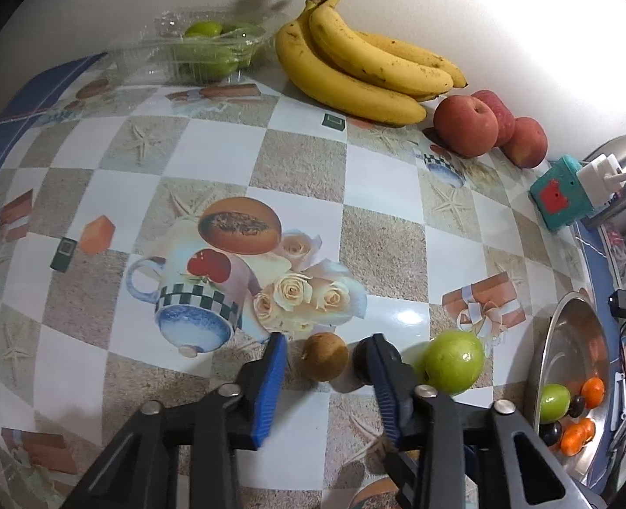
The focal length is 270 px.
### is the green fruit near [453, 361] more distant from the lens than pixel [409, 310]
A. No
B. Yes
A

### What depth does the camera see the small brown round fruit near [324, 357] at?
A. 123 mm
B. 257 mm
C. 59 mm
A

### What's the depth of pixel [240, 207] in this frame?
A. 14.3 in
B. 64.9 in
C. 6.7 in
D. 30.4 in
C

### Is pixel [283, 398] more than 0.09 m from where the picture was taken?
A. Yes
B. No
A

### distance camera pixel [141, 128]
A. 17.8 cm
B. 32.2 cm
A

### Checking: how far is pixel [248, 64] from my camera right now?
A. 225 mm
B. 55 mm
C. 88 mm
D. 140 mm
A

